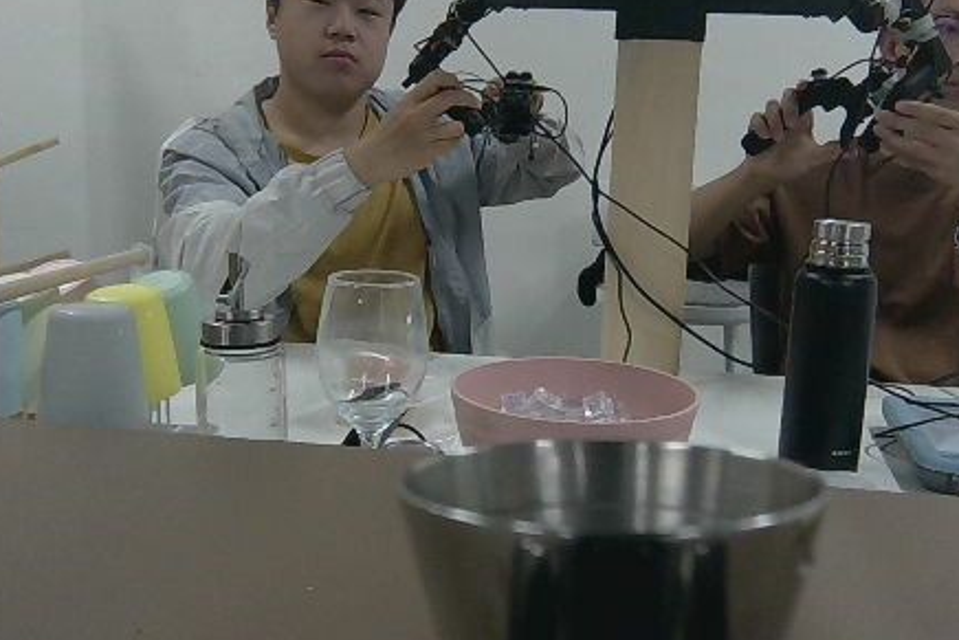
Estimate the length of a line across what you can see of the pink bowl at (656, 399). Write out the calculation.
Actual span ≈ 19.9 cm
Edge pixels: (454, 402), (698, 397)
Span in pixels = √((698 - 454)² + (402 - 397)²) = 244 px
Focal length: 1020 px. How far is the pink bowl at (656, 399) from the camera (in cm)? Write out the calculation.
Distance from the camera = focal length × actual span / span in pixels = 1020 × 19.9 / 244 = 83.2 cm
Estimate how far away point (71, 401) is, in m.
0.70
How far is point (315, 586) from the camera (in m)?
0.44
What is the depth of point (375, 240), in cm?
141.3
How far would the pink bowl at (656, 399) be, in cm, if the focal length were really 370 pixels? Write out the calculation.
Distance from the camera = focal length × actual span / span in pixels = 370 × 19.9 / 244 = 30.2 cm
